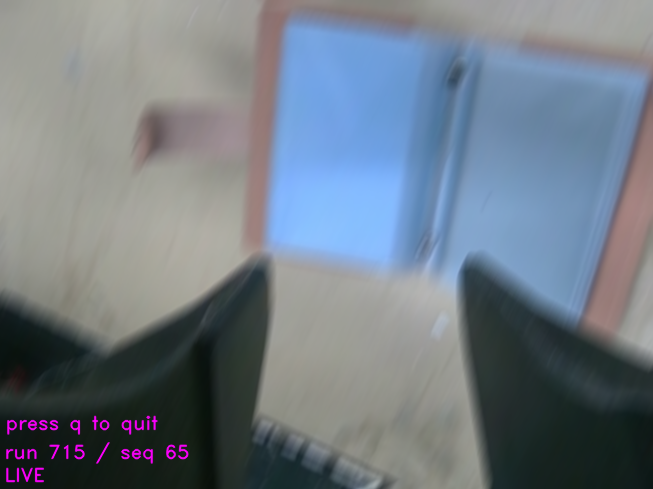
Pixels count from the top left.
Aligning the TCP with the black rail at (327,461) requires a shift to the left.
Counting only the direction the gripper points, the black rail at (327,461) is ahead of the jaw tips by 0.005 m.
